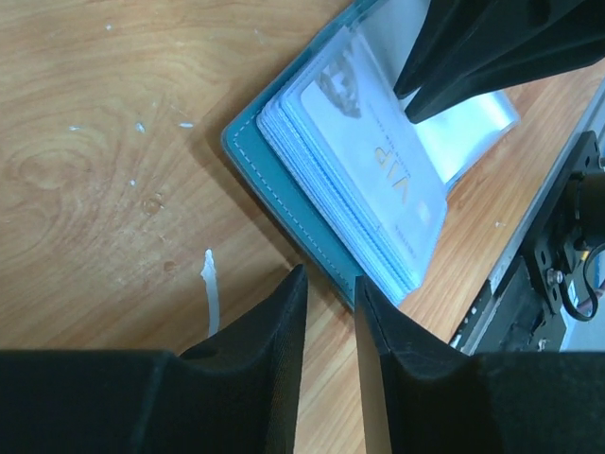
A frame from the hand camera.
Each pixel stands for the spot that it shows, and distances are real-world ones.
d(the spot at pixel (492, 212), the spot at pixel (430, 104)) ... 12.0 cm
distant one of the spot at pixel (61, 248), the spot at pixel (430, 104) ... the spot at pixel (430, 104)
range the spot at pixel (174, 204) to the spot at pixel (61, 248) ... 3.2 cm
the spot at pixel (492, 212) distance to camera ... 25.4 cm
distance from camera to the spot at pixel (477, 299) ... 24.1 cm
